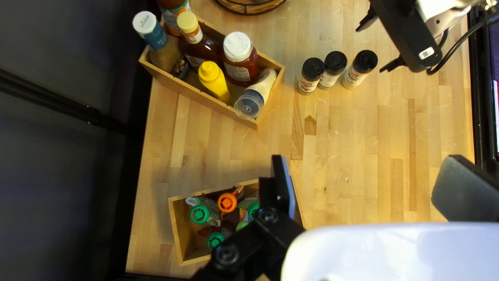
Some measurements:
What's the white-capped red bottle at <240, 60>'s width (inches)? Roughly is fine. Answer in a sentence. Side to side, the width of the white-capped red bottle at <240, 60> is about 3 in.
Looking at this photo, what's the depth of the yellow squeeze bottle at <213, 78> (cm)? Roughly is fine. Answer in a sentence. Looking through the camera, the yellow squeeze bottle at <213, 78> is about 52 cm away.
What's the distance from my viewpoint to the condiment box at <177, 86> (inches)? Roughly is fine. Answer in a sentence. The z-distance from the camera to the condiment box at <177, 86> is 24 in.
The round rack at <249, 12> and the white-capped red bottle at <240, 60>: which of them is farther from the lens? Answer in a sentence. As for the round rack at <249, 12> and the white-capped red bottle at <240, 60>, the farther away is the round rack.
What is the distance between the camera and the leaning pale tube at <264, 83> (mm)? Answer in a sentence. Looking through the camera, the leaning pale tube at <264, 83> is about 568 mm away.
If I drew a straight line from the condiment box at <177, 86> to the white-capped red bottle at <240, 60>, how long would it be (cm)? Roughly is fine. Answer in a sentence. In the real scene, the condiment box at <177, 86> and the white-capped red bottle at <240, 60> are separated by 17 cm, point to point.
